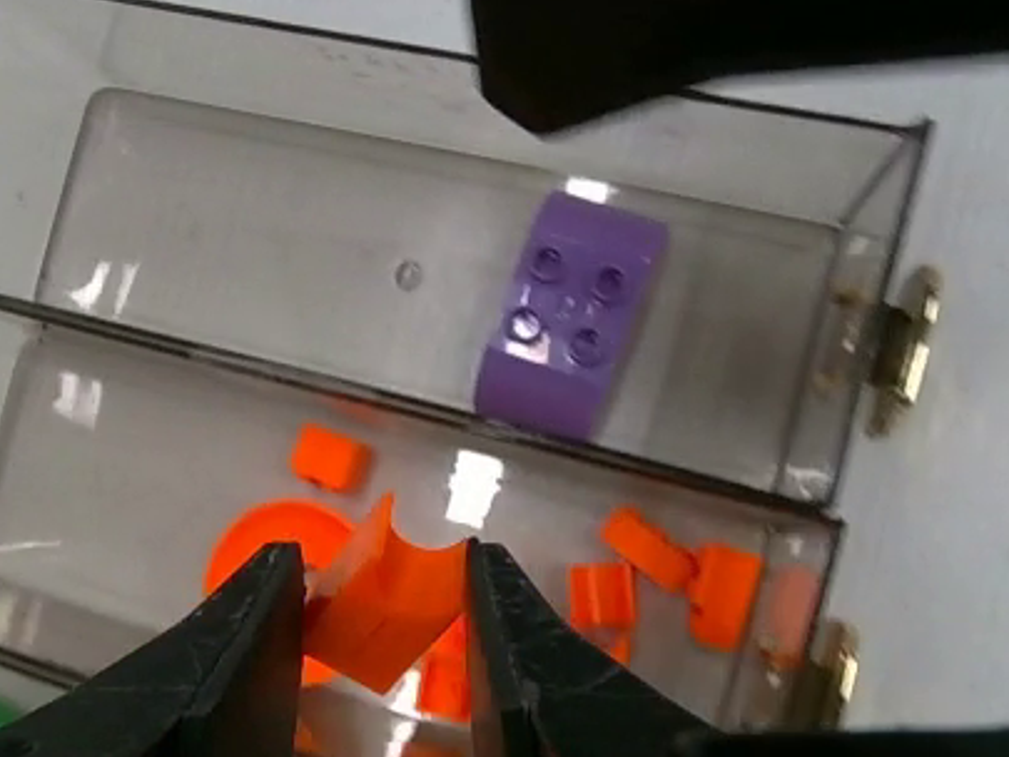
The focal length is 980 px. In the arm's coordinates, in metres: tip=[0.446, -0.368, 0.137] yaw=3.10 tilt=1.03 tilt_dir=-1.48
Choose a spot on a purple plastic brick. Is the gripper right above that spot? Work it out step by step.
Purple plastic brick: at (586, 270)
Going straight down, the gripper lands at: (380, 563)
Error right in the image ≈ 0.029 m
Error up in the image ≈ 0.073 m
Image right, in the arm's axes = (cos(yaw), sin(yaw)) = (cos(3.10), sin(3.10)) = (-0.999, 0.042)
Image up, in the arm's axes = (-sin(yaw), cos(yaw)) = (-0.042, -0.999)
Move = error right × image right + error up × image up = 0.029 × (-0.999, 0.042) + 0.073 × (-0.042, -0.999) = (-0.032, -0.072) m
Target = tip + move = (0.446, -0.368) + (-0.032, -0.072) = (0.414, -0.440) m
Length of the move = √((-0.032)² + (-0.072)²) = 0.079 m
Lined up (within 0.02 m)? 0.079 ≥ 0.02, so no
